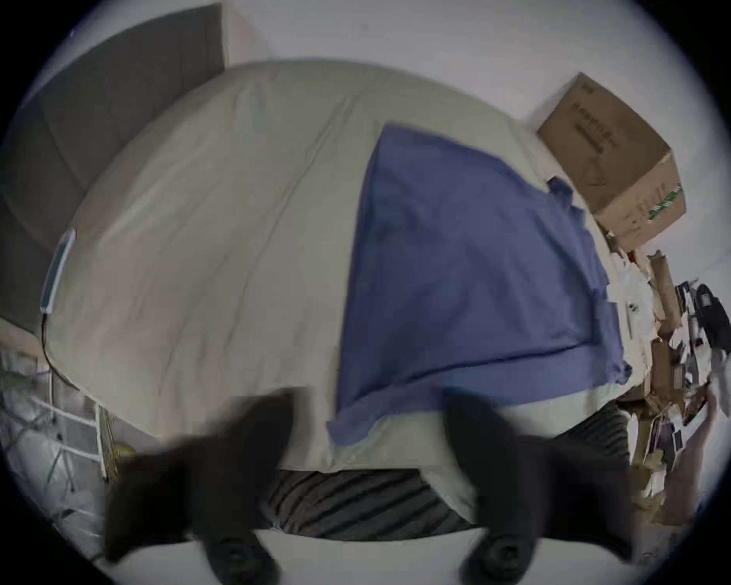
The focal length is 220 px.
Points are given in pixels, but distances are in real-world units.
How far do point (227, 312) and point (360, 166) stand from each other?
25.7 cm

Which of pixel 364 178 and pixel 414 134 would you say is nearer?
pixel 364 178

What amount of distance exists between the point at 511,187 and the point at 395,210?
0.304m

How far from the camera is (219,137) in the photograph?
283 mm

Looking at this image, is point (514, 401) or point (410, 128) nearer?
point (514, 401)

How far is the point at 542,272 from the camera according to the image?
11.14 inches

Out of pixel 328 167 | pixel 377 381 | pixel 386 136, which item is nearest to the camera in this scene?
pixel 377 381

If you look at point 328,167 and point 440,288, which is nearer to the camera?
point 440,288

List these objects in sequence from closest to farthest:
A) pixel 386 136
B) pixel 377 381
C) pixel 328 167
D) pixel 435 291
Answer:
pixel 377 381
pixel 435 291
pixel 328 167
pixel 386 136

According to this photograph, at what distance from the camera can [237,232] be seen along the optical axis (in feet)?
0.714

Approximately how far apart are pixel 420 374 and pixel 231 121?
21.37 inches

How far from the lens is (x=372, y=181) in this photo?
0.279 meters

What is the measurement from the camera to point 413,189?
287 millimetres

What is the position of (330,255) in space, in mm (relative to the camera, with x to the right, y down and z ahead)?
(-36, -39, 225)

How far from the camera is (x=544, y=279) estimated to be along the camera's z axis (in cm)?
27.8

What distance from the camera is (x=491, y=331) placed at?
0.221 metres

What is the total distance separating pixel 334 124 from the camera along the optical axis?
33.2 centimetres

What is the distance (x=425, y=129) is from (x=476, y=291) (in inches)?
14.98

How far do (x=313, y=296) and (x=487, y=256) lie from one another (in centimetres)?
22.4

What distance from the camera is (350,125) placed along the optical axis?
0.338m

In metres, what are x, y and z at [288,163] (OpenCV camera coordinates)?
(-0.109, -0.183, 0.271)

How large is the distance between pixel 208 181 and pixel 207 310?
197mm

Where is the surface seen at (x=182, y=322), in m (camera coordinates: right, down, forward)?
(-0.183, 0.029, 0.172)
